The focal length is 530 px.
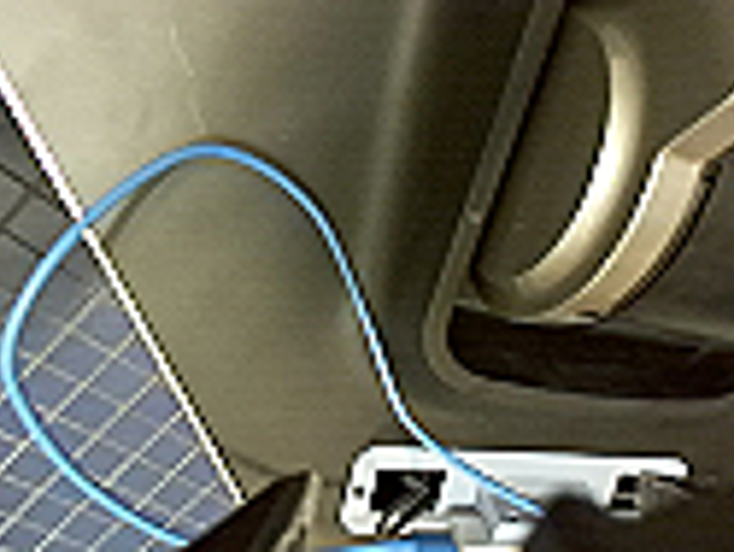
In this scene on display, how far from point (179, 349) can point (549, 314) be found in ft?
0.501

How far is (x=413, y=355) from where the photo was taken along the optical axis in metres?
0.249

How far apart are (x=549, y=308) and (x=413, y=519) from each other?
156mm

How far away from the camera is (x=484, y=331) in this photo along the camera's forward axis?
27.3cm

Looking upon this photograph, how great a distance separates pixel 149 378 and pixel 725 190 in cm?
58.0

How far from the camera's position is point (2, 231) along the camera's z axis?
502 millimetres

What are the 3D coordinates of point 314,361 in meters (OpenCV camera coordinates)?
(-0.024, 0.040, 0.244)

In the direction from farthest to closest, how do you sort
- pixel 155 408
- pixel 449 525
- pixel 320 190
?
pixel 155 408, pixel 449 525, pixel 320 190

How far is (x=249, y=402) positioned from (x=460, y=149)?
5.78 inches

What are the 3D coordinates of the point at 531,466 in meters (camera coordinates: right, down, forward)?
(0.094, 0.109, 0.293)

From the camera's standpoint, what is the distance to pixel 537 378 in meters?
0.256

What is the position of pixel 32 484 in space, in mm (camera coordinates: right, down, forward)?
(-389, 243, 615)

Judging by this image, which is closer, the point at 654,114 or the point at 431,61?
the point at 654,114

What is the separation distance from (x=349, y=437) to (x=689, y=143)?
0.643 feet

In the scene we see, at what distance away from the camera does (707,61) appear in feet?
0.440

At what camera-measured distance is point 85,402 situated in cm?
58.8

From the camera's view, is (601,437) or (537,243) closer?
(537,243)

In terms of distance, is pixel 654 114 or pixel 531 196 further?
pixel 531 196

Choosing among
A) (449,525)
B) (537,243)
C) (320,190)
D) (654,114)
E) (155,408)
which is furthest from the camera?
(155,408)

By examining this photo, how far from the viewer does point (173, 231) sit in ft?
0.693

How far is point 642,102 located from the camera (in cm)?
15.2

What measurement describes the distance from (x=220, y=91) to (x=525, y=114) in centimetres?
11.6

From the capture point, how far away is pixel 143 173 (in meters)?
0.183
